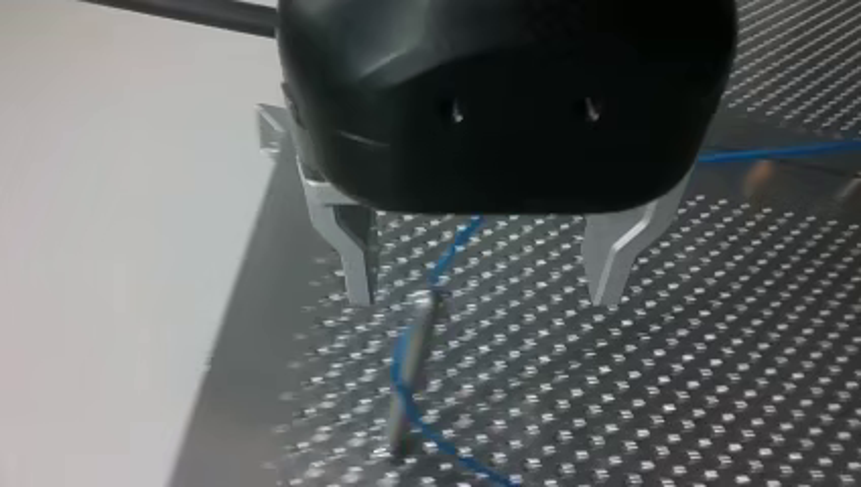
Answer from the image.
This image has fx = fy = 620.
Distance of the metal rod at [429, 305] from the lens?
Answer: I'd estimate 0.227m.
